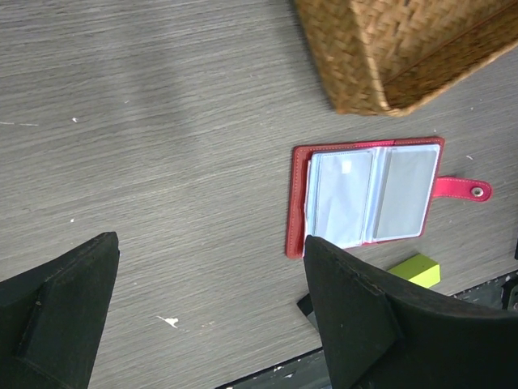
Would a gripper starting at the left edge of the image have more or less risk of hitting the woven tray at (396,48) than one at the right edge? less
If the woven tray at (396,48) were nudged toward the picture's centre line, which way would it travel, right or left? left
